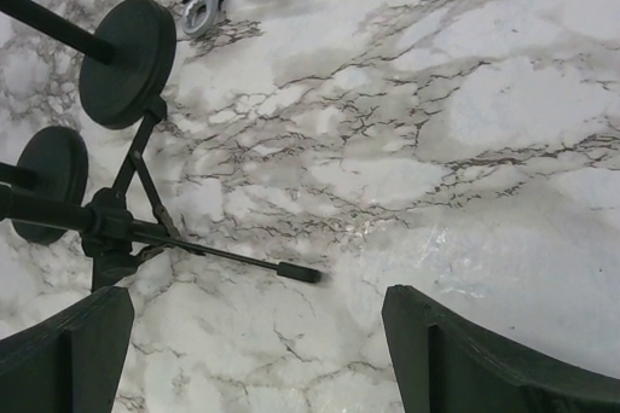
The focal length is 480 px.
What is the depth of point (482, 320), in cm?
20.5
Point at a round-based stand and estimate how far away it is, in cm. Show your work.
Pixel: (140, 28)
Edge pixels: (101, 124), (154, 2)
Size in pixels = sqrt((154 - 101)^2 + (124 - 2)^2) = 133 px
Physical size ≈ 10.4 cm
Distance = focal length * physical size / size in pixels = 480 * 10.4 / 133 = 37.5 cm
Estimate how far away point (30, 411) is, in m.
0.089
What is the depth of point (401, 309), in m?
0.133
